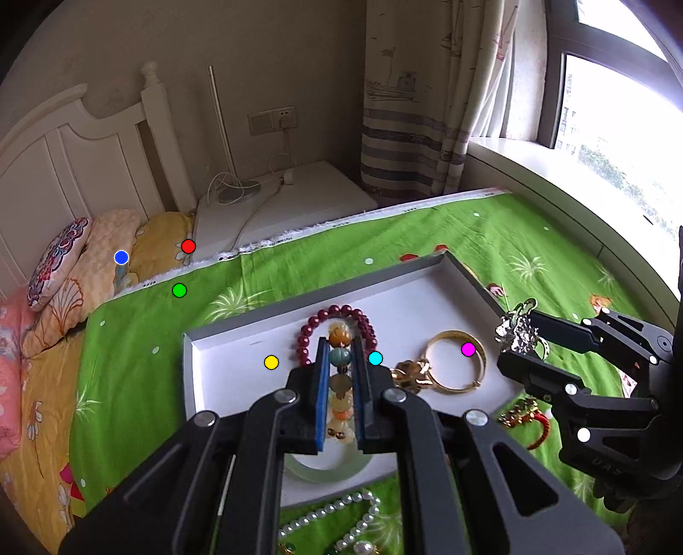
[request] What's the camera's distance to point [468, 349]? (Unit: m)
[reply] approximately 0.220 metres
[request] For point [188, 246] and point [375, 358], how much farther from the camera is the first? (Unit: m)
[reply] approximately 0.421 metres
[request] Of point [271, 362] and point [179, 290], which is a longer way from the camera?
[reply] point [179, 290]
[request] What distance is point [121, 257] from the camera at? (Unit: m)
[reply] approximately 0.566 metres
